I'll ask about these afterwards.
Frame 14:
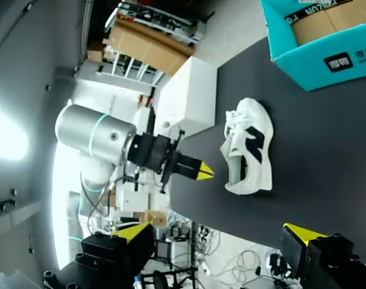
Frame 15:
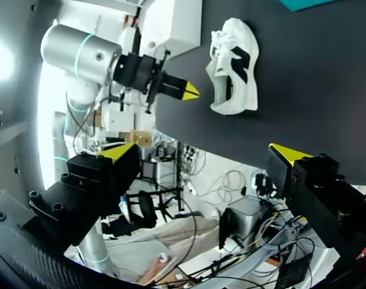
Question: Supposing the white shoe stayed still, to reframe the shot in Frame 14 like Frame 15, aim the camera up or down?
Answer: down

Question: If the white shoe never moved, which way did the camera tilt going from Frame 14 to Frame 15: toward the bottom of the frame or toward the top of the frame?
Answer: toward the bottom of the frame

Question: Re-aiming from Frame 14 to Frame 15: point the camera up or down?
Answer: down

